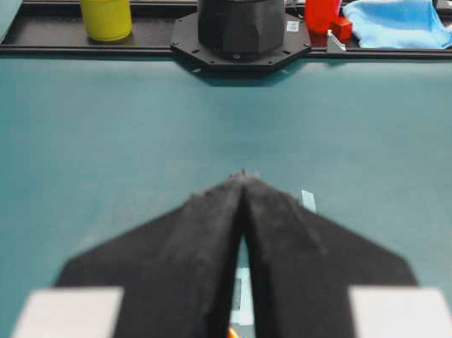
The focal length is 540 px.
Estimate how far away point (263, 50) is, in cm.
71.8
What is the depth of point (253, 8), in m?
0.676
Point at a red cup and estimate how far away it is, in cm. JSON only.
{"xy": [323, 5], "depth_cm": 79.2}
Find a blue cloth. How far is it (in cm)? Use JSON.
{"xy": [400, 20], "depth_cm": 86.0}
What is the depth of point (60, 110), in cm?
66.3
